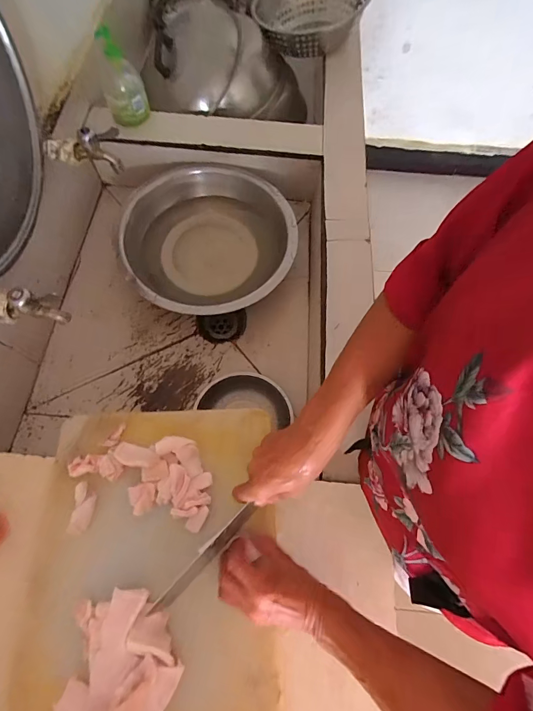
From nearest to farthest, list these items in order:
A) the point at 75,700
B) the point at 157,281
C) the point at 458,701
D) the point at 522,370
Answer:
the point at 522,370, the point at 458,701, the point at 75,700, the point at 157,281

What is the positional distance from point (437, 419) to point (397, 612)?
1.245ft

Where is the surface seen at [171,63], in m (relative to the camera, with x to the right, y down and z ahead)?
(-0.244, -0.746, 0.903)

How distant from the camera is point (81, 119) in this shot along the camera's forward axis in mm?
866

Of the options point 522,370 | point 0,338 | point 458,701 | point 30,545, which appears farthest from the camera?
point 0,338

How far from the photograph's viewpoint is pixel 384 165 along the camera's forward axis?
67.28 inches

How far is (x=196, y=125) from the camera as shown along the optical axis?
2.684ft

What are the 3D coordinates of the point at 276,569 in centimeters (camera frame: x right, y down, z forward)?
(1.2, 24.7, 40.8)

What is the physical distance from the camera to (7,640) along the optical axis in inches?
17.06

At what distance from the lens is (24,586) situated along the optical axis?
0.462 m

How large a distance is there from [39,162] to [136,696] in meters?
0.791

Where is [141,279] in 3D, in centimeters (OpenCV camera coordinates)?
(-25.5, -15.4, 72.0)

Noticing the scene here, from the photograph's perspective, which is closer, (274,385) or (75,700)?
(75,700)

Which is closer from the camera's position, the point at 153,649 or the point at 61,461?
the point at 153,649

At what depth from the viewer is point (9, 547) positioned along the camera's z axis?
1.572 ft

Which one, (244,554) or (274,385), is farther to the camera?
(274,385)

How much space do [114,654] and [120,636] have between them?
0.016 metres

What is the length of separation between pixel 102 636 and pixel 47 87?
1.014 metres

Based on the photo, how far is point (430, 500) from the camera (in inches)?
8.99

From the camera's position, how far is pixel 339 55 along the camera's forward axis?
96.4 centimetres

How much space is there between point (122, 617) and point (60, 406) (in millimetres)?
422

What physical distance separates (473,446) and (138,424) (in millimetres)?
456

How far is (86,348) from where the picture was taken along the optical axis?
746 millimetres
